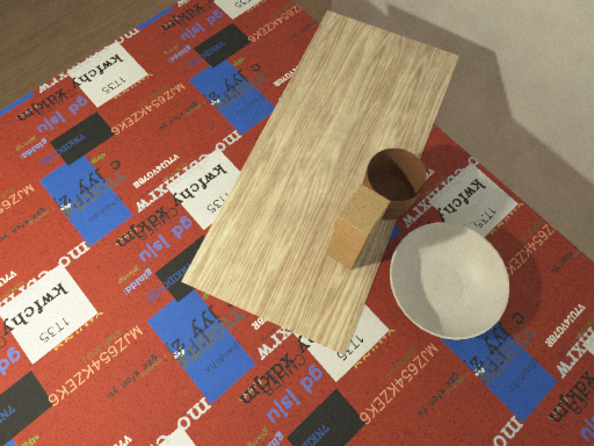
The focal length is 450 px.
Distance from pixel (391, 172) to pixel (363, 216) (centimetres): 24
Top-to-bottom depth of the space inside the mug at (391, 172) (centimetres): 8
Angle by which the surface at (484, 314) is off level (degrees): 54
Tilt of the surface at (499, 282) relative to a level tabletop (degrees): 62
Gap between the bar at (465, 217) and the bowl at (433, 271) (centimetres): 3
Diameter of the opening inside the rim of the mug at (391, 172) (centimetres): 9
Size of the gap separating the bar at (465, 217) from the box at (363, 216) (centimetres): 14
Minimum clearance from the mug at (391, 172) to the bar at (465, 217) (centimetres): 6
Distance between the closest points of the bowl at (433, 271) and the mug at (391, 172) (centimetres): 4
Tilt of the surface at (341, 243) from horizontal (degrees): 90
